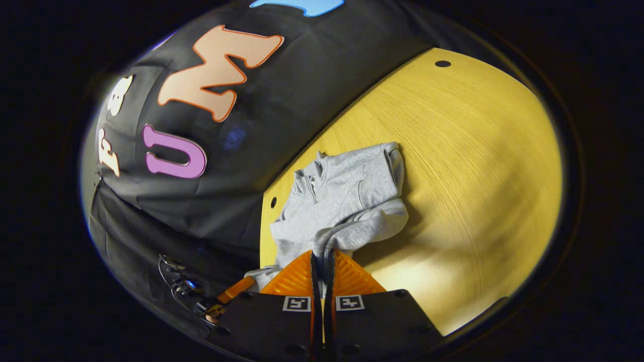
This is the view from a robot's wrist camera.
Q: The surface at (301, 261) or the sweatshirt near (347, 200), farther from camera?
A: The sweatshirt near (347, 200) is further away.
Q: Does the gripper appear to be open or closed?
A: The gripper appears to be closed, or very nearly so.
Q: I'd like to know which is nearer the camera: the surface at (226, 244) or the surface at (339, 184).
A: The surface at (339, 184) is the nearer one.
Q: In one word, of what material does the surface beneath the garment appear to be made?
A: Wood
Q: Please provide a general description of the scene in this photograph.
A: A wide-angle view shows a grey garment lying on a yellowish wooden surface, with orange and black gripper fingers at the bottom of the frame. Behind it, dark fabric is decorated with large colourful letters, including a purple U. Some small items with an orange part lie on the dark area at the lower left.
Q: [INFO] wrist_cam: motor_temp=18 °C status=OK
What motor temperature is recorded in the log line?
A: 18 °C
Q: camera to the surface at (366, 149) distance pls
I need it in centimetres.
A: Estimated at 36.4 centimetres.
